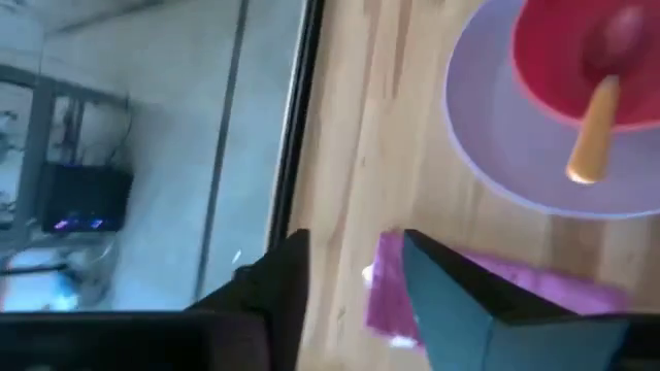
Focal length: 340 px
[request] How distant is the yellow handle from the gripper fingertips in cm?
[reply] 19.4 centimeters
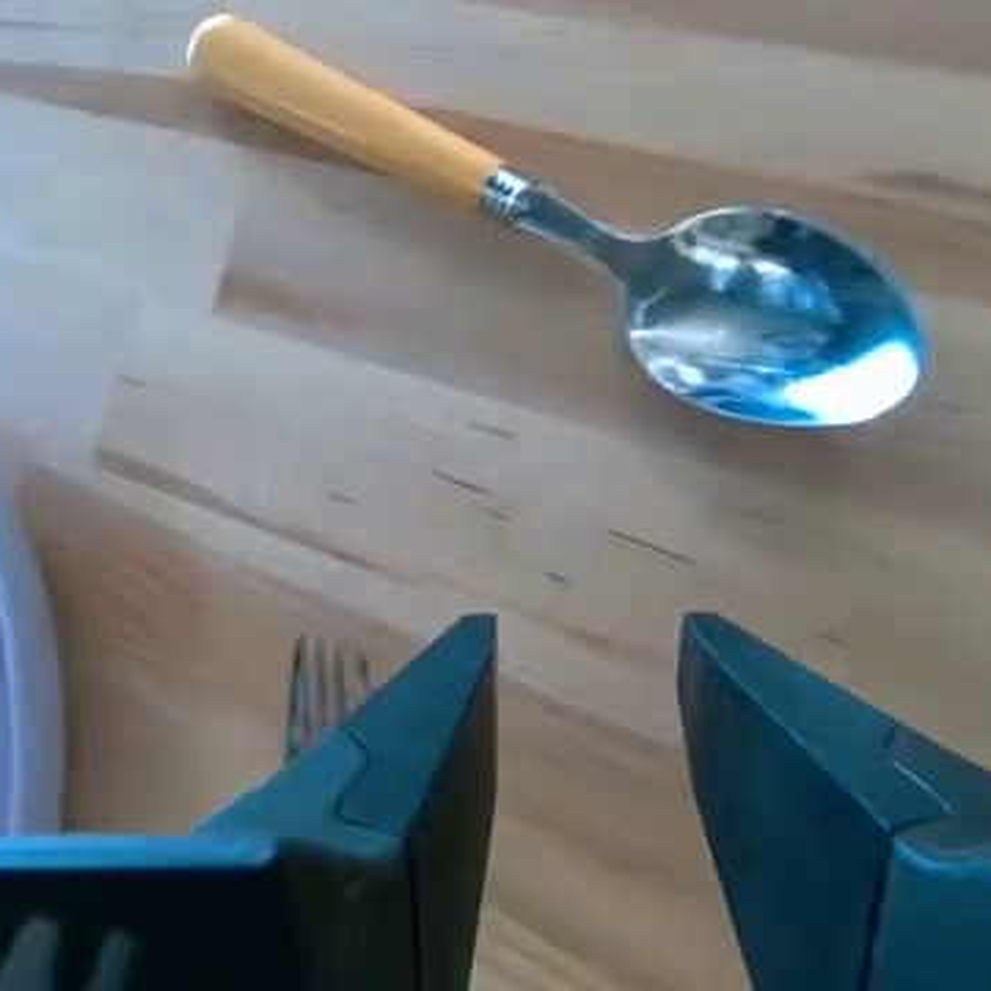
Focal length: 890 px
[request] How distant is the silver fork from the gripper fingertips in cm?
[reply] 11.9 centimeters
